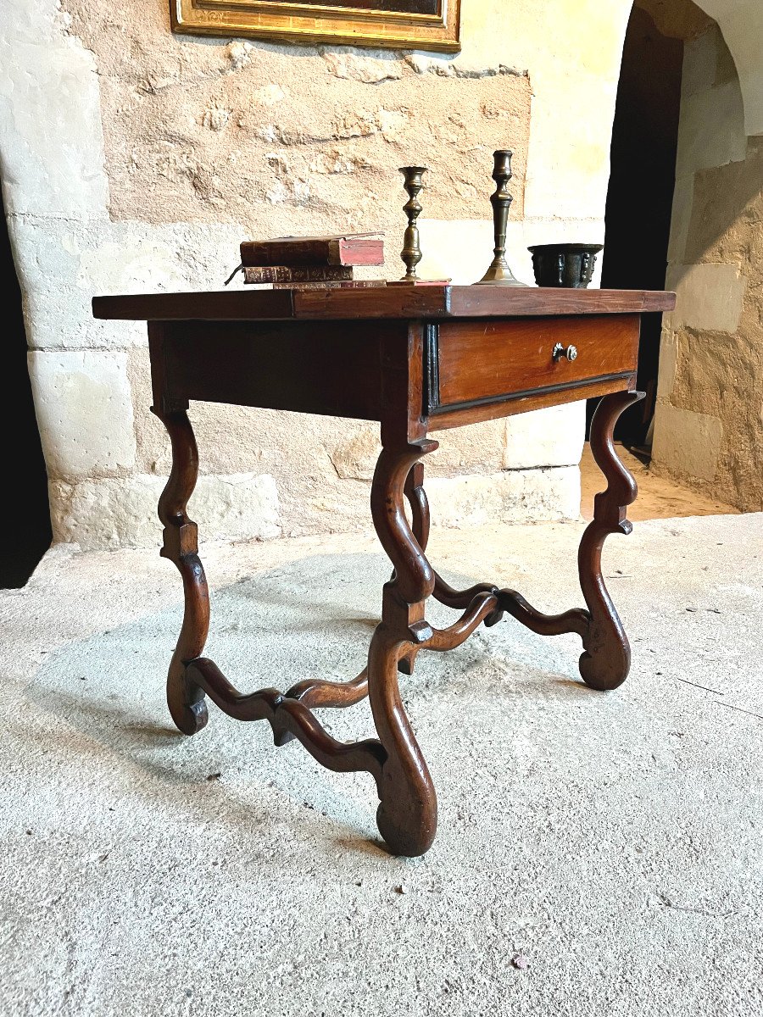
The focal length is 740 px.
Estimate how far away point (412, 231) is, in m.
1.313
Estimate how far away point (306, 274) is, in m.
1.083
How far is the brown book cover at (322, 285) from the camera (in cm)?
106.4
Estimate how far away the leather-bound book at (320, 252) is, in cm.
107.0
